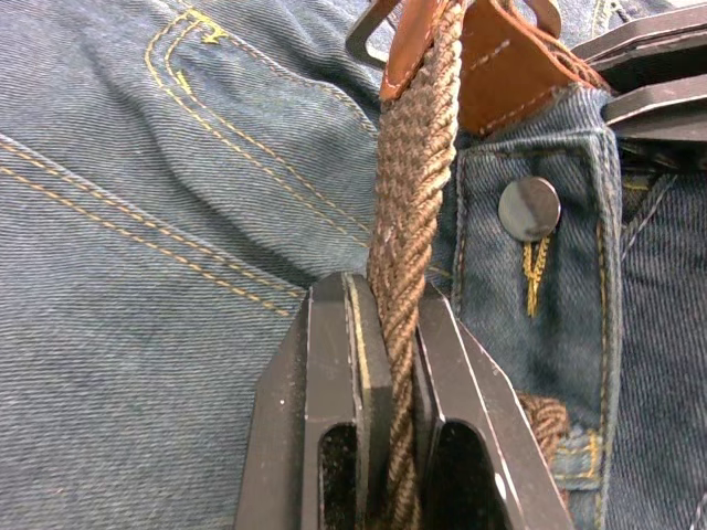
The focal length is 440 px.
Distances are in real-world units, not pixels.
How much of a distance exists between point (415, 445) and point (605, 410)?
0.056 metres

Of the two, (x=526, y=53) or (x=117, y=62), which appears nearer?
(x=526, y=53)

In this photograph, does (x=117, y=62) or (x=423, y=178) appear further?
(x=117, y=62)

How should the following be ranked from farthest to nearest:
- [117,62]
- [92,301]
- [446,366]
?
[117,62], [92,301], [446,366]

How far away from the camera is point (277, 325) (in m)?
0.116

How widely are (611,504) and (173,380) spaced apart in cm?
10.8

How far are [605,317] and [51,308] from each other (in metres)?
0.133

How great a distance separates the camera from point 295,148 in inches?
5.60

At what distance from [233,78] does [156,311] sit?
8.6 cm

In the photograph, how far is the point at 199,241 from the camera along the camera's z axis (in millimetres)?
123

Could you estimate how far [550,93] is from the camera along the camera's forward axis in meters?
0.105

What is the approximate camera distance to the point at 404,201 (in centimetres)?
7.3

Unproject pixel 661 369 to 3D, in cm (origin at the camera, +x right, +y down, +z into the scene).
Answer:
(7.7, 2.6, 10.6)

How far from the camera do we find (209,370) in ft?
0.353

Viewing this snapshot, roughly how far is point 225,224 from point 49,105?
0.229ft

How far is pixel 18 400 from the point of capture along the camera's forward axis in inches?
3.89

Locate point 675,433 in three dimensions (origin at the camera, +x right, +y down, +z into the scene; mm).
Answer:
(77, 40, 101)

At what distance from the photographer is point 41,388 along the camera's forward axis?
0.101 meters

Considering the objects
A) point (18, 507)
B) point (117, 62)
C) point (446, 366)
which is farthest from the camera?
point (117, 62)

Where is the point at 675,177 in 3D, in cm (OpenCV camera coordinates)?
(8.5, -2.3, 11.2)

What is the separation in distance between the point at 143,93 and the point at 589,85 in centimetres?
13.1

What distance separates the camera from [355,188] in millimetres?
140

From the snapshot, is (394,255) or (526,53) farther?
(526,53)
